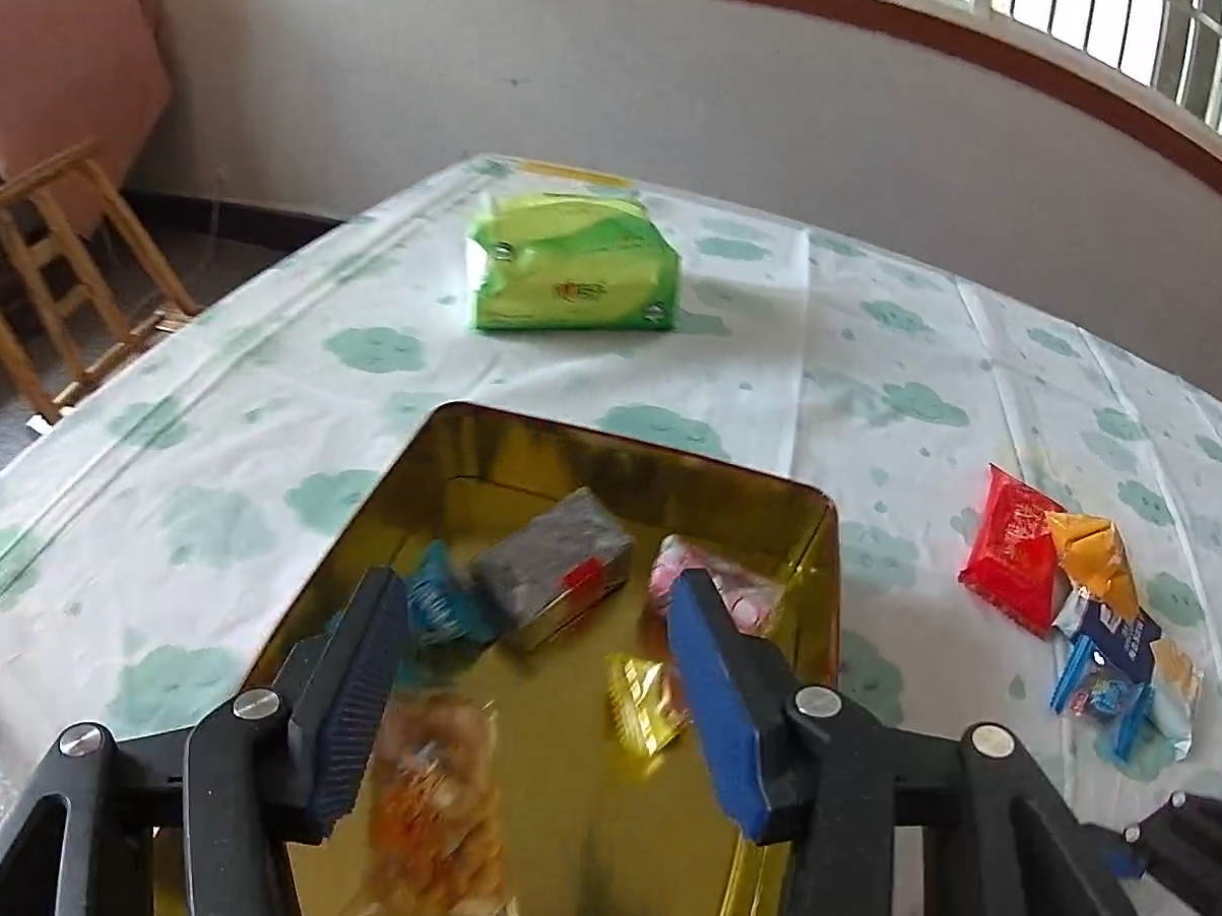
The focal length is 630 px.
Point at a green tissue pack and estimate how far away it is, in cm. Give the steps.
Position in the image: (575, 262)
Endpoints: (467, 262), (678, 262)
Size in the image = 678 − 467 = 211 px
Actual size ≈ 13.4 cm
Depth = focal length × actual size / size in the image = 630 × 13.4 / 211 = 40.0 cm
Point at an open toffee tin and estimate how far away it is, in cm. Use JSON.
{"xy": [809, 546], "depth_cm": 24.5}
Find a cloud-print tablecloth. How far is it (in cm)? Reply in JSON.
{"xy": [138, 465], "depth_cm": 30.2}
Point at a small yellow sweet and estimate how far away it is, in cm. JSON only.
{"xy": [646, 699], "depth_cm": 20.1}
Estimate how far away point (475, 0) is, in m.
1.164
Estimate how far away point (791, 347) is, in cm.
40.6
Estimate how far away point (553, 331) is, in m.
0.406
